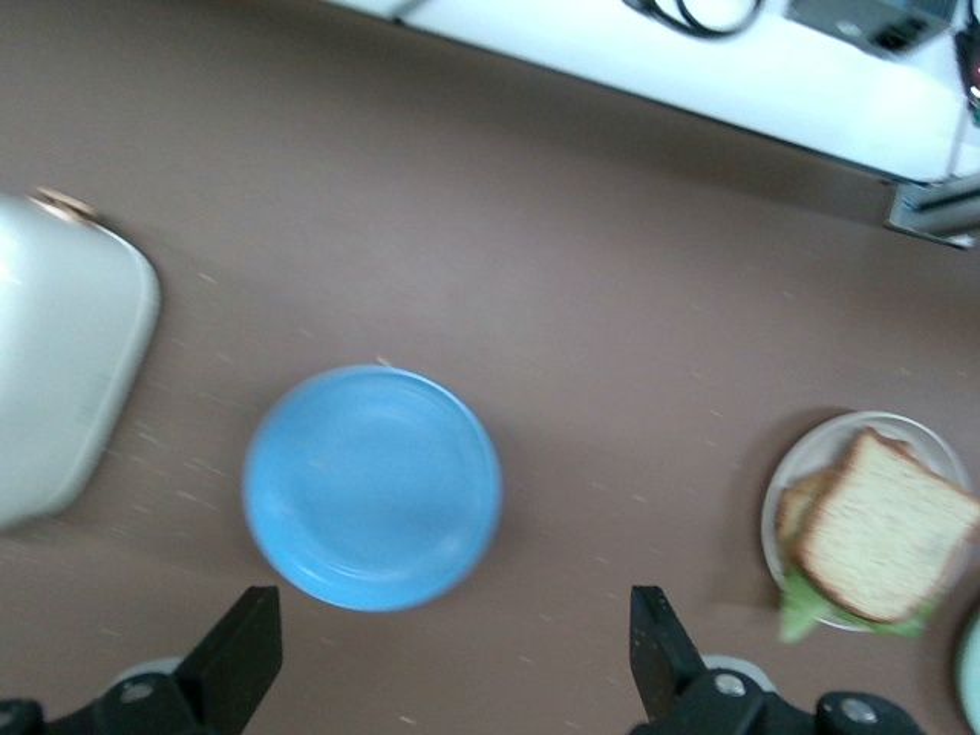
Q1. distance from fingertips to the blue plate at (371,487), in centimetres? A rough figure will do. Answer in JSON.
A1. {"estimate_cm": 34}

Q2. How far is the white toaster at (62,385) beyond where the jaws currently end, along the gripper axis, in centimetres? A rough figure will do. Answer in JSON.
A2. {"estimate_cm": 22}

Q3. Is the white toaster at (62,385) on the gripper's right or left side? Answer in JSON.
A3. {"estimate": "left"}

